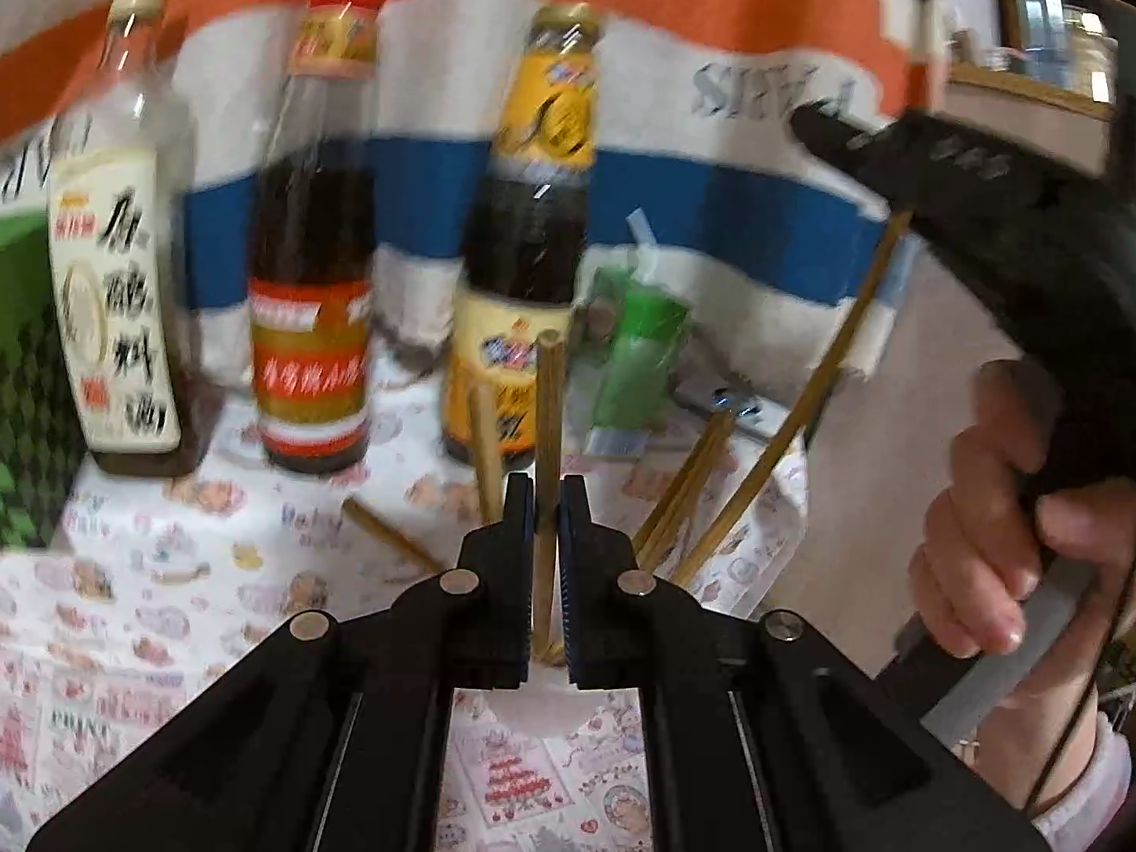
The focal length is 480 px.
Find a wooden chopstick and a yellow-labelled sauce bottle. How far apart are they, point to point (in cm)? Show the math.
Wooden chopstick: pixel (477, 407), depth ≈ 15.7 cm
Yellow-labelled sauce bottle: pixel (530, 209), depth ≈ 20.8 cm
Difference in the image plane ≈ 8.5 cm
Depth difference = 20.8 - 15.7 = 5.1 cm
Distance = √(difference in the image plane² + depth difference²) = √(8.5² + 5.1²) = 9.9 cm
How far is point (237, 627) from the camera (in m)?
0.206
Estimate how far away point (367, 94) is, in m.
0.177
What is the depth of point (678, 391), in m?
0.373
